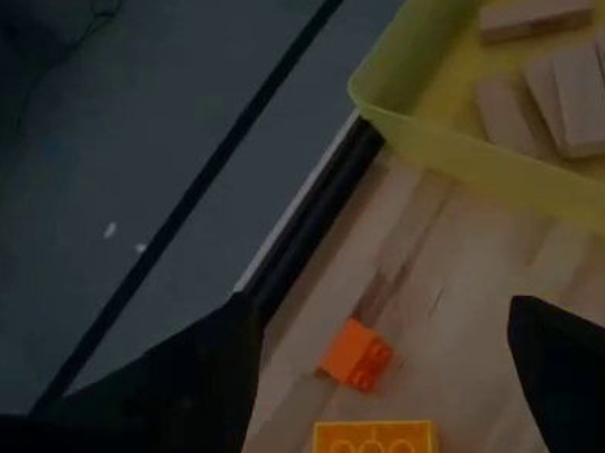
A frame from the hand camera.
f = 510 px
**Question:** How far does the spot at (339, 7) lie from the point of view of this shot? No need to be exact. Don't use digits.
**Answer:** Six feet

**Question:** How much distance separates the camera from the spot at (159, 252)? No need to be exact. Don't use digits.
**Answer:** Five feet

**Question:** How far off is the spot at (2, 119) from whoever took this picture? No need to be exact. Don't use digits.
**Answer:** Eight feet

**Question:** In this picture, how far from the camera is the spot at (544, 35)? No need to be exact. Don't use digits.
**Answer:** One foot

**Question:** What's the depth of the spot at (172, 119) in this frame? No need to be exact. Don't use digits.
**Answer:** Six feet

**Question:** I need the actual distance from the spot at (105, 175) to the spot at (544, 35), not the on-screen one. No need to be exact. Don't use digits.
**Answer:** Six feet

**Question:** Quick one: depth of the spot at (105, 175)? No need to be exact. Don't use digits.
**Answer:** Six feet

